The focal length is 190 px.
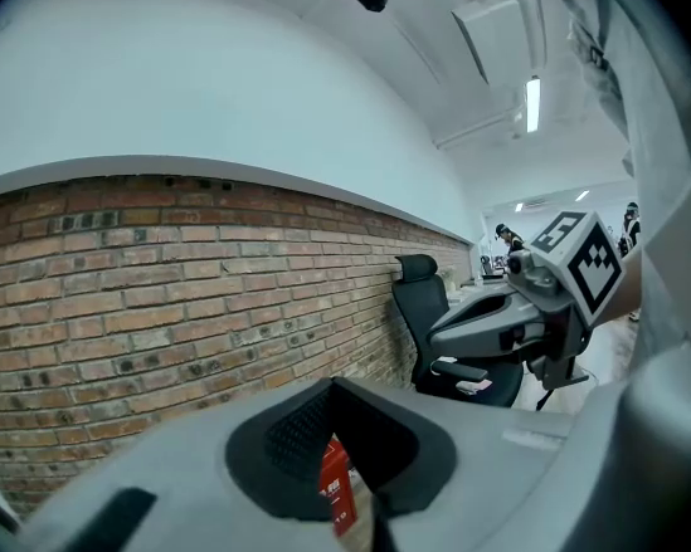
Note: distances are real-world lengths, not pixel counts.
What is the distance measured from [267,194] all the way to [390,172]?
78.9cm

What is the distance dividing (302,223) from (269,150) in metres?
0.312

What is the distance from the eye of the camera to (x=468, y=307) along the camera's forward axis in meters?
0.195

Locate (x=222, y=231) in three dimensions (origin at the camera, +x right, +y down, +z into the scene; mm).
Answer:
(-394, -149, 533)

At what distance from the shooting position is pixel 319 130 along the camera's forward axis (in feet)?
2.313

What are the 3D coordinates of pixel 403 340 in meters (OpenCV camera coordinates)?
(0.404, 0.437, 1.249)

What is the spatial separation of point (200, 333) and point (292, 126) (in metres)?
0.794

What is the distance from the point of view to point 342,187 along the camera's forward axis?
0.755 metres

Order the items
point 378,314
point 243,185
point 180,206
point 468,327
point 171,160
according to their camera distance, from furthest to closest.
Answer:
point 378,314
point 243,185
point 180,206
point 171,160
point 468,327

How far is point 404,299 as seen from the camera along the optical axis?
40.05 inches

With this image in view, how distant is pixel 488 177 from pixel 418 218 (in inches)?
128.28

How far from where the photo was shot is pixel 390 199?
103.6cm

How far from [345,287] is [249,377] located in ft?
1.856

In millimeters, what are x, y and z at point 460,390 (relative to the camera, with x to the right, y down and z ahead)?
(566, 540, 764)

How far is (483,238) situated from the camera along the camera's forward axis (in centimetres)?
393.3

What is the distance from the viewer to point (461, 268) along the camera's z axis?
2.772 meters

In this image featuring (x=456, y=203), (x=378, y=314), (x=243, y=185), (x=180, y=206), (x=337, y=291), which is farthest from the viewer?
(x=456, y=203)

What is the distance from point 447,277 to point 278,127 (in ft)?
7.097

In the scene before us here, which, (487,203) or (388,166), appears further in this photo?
(487,203)

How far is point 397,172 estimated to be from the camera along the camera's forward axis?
1.168 meters

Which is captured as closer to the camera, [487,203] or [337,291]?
[337,291]

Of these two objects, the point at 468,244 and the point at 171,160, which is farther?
the point at 468,244

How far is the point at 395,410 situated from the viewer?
62mm
